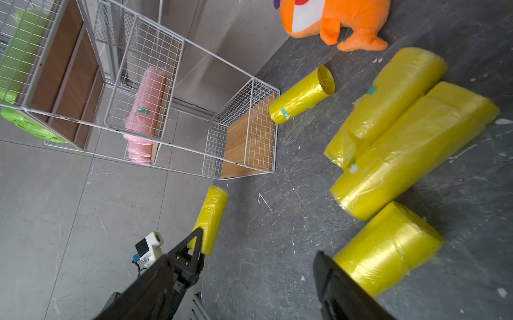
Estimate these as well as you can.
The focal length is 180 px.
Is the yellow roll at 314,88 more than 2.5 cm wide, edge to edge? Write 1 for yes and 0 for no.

1

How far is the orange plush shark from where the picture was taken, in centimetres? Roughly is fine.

Approximately 31 cm.

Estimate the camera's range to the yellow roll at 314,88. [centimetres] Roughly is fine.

Approximately 30 cm.

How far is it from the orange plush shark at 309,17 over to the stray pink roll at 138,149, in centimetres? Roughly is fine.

Approximately 42 cm.

